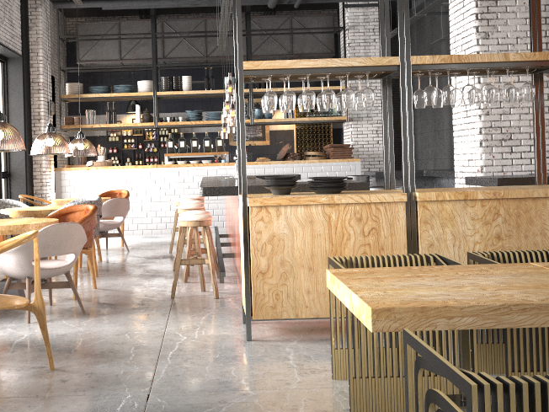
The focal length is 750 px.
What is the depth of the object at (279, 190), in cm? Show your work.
Edges: (267, 187), (295, 186)
Real size ≈ 21.2 cm
Apparent size = √((295 − 267)² + (187 − 186)²) = 28 px
Depth = focal length × real size / apparent size = 750 × 21.2 / 28 = 567.9 cm
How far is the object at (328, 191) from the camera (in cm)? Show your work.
Edges: (310, 191), (343, 191)
Real size ≈ 25.2 cm
Apparent size = 343 − 310 = 33 px
Depth = focal length × real size / apparent size = 750 × 25.2 / 33 = 572.7 cm
